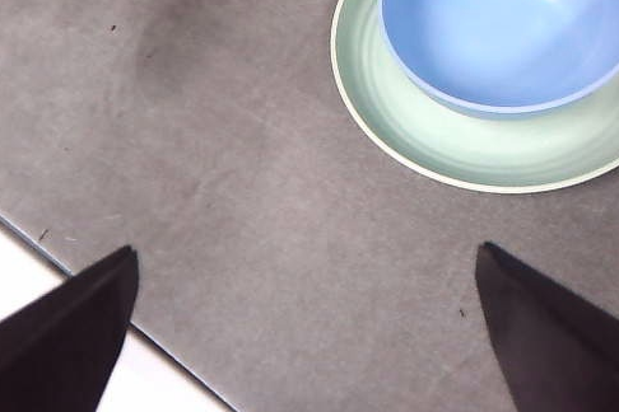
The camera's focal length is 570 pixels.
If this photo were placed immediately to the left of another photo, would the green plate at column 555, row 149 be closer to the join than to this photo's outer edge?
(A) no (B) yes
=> B
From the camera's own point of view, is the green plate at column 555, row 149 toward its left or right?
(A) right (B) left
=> A
